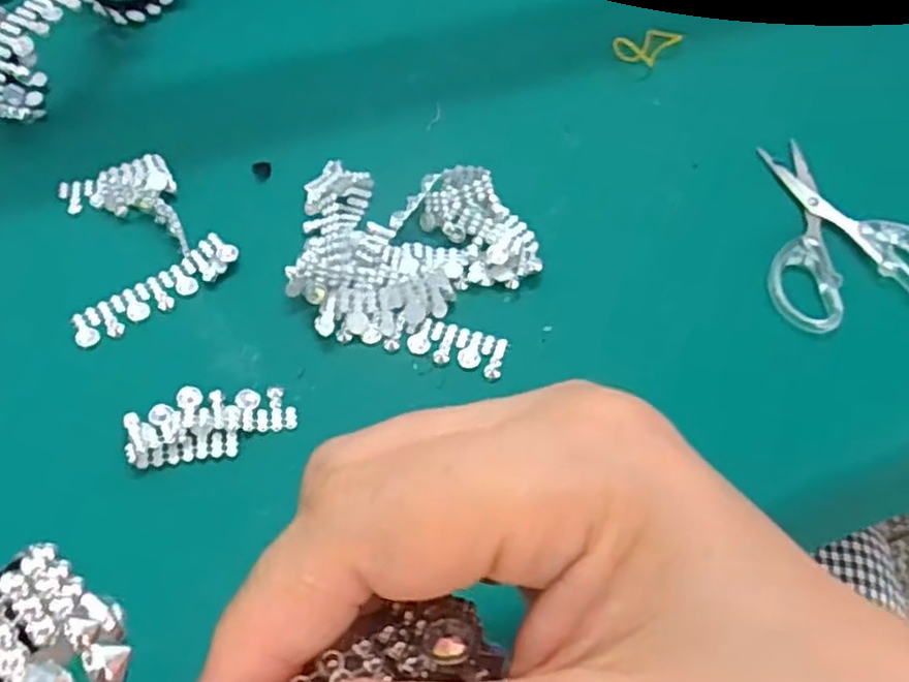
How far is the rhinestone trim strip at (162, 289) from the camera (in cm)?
35.5
